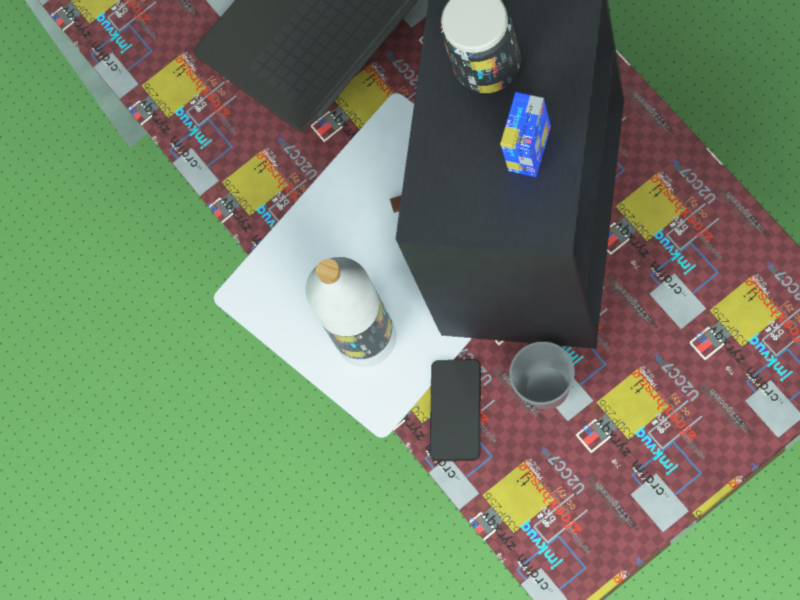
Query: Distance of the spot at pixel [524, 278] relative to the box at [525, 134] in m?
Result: 0.24 m
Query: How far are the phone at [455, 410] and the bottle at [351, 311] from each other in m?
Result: 0.27 m
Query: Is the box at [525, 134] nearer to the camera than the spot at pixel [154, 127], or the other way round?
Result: the box at [525, 134]
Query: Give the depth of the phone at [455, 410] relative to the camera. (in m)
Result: 3.41 m
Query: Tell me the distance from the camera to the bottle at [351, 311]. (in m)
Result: 3.24 m
